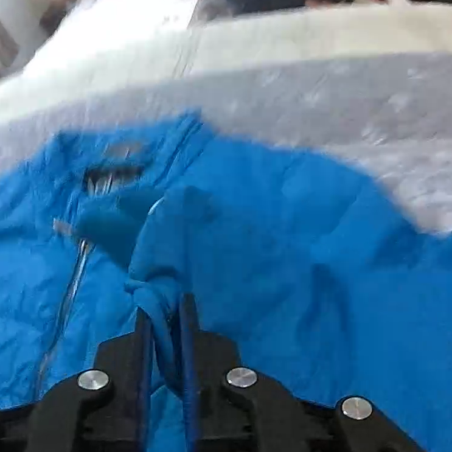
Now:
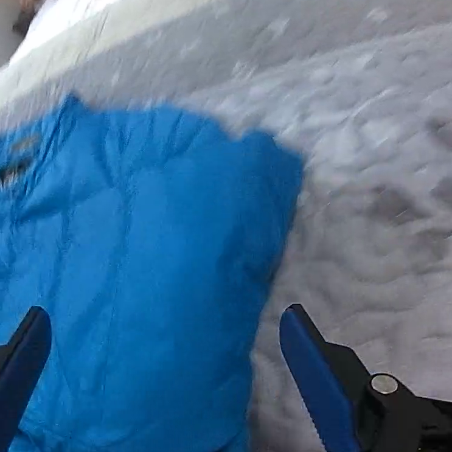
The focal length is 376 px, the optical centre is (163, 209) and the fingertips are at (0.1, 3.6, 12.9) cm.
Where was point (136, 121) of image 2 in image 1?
[288, 160]
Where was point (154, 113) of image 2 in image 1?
[308, 157]
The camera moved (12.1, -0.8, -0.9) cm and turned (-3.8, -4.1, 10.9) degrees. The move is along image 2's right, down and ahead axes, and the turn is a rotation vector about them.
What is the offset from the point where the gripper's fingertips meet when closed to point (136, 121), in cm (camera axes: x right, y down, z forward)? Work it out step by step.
Same point in image 1: (288, 160)
Lens distortion: small
With the camera's turn undone = (288, 160) rotated by (3.8, 4.1, -10.9) degrees = (306, 106)
Disparity in x = 306 - 136 = 170 px
Pixels from centre = 306 - 163 = 143 px
Depth = (focal length * move right - pixels from centre * move ahead) / disparity = (376 * 12.1 - 143 * (-0.9)) / 170 = (4549.6 - (-128.7)) / 170 = 4678.3 / 170 = 27.5 cm
Right of the camera = (x - centre x) * depth / focal length = (136 - 163) * 27.5 / 376 = -2.0 cm
Down from the camera = (y - centre y) * depth / focal length = (121 - 209) * 27.5 / 376 = -6.4 cm
Offset = (right, down, depth) - fingertips = (-2.0, -6.4, 27.5) - (0.1, 3.6, 12.9) = (-2.1, -10.0, 14.6) cm
Between the fingers? no
